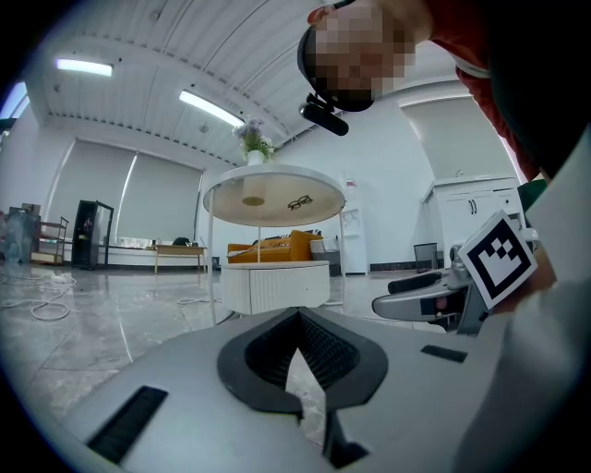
Which of these is closer to the viewer: the table at (x=274, y=199) or the surface at (x=373, y=287)?
the table at (x=274, y=199)
Depth to the surface at (x=309, y=250), please.
1.78 metres
From where this photo was taken, how far away is the surface at (x=204, y=218)?
3.11 metres
Between the table at (x=274, y=199) and the surface at (x=204, y=218), how far is it?
3.36 metres
What's the z-distance of the surface at (x=346, y=167) from the camera?
1.98 metres
Let me know the depth of the surface at (x=332, y=224).
2.05 metres
how far behind the surface at (x=351, y=130), depth-wise, is the surface at (x=311, y=141)?
0.49 metres
